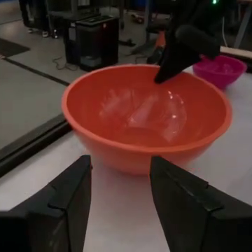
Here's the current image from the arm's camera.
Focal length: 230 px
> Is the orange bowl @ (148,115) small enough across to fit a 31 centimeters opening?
Yes
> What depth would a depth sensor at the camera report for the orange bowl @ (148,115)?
38.9 centimeters
